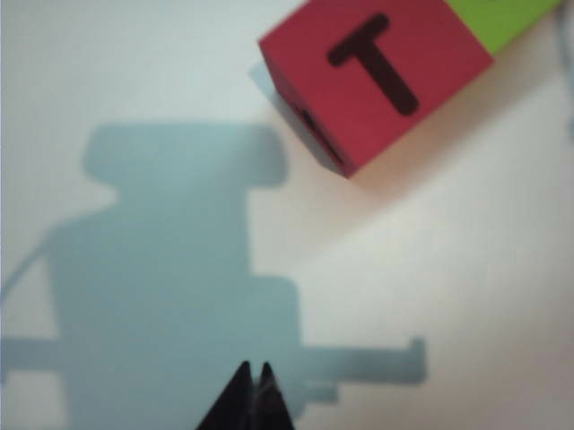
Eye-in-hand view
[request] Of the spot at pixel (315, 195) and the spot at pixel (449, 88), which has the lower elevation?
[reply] the spot at pixel (315, 195)
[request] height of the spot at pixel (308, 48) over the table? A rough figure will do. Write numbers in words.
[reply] fifty-one millimetres
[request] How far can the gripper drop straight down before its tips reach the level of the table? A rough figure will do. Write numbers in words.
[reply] seventy-nine millimetres
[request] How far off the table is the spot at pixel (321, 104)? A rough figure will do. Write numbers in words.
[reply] fifty-one millimetres
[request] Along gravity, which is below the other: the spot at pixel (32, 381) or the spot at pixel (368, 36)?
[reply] the spot at pixel (32, 381)
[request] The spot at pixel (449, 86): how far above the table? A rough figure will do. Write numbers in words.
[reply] fifty-one millimetres
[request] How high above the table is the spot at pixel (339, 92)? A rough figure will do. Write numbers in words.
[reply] fifty-one millimetres
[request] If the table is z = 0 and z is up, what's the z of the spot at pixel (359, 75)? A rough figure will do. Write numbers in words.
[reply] fifty-one millimetres
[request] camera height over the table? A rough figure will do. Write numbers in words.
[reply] one hundred seventy-two millimetres
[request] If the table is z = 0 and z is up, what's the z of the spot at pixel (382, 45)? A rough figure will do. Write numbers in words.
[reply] fifty-one millimetres
